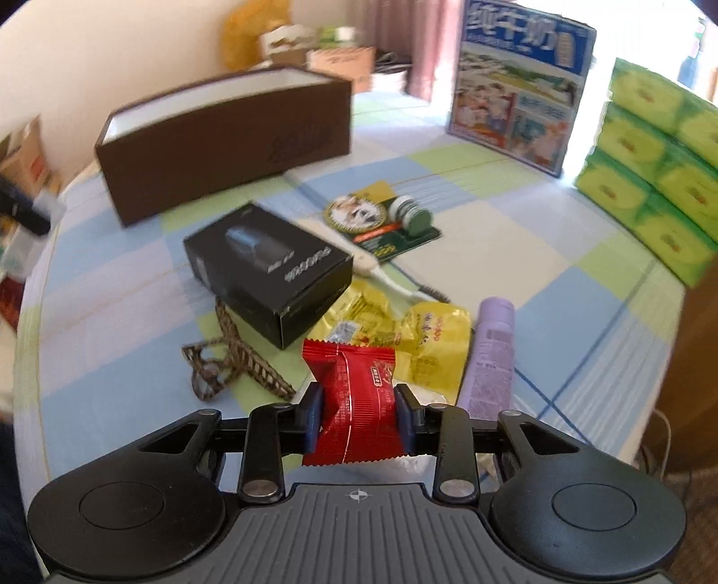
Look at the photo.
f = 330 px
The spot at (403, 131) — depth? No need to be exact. Approximately 54 cm
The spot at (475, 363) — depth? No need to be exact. Approximately 22 cm
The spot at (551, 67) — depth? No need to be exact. Approximately 34 cm
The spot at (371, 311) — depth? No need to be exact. Approximately 25 cm
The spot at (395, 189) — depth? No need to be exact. Approximately 39 cm
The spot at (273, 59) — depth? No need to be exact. Approximately 112 cm
